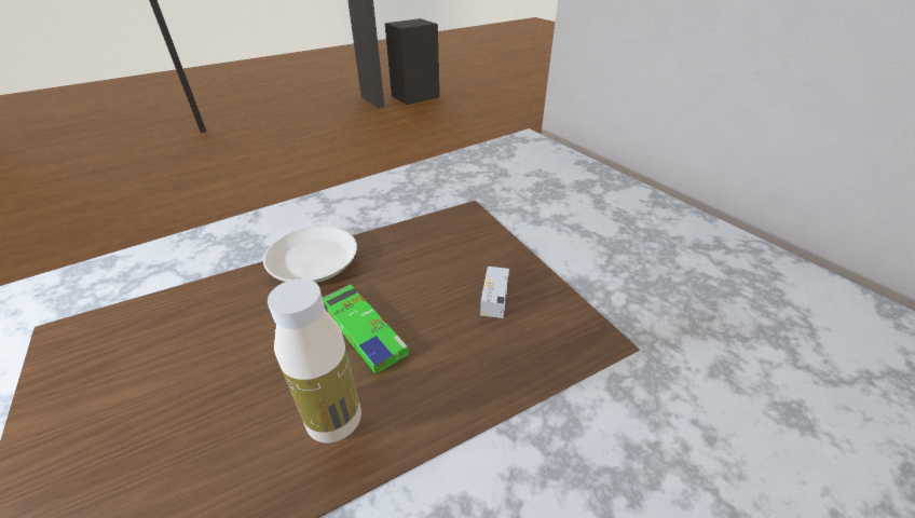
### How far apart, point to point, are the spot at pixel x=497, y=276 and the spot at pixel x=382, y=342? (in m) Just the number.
0.13

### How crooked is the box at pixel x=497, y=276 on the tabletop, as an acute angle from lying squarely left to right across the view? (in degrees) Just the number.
80

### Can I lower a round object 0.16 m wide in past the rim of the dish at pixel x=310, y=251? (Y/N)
N

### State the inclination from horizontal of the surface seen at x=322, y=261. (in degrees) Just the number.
0

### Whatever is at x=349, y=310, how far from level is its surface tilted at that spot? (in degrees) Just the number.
0

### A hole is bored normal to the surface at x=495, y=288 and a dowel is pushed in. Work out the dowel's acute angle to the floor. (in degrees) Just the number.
90

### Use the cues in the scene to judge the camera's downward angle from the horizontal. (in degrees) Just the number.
39

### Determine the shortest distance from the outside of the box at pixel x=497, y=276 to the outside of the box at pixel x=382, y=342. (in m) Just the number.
0.08

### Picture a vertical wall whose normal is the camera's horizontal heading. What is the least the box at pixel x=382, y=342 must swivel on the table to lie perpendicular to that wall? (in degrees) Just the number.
39

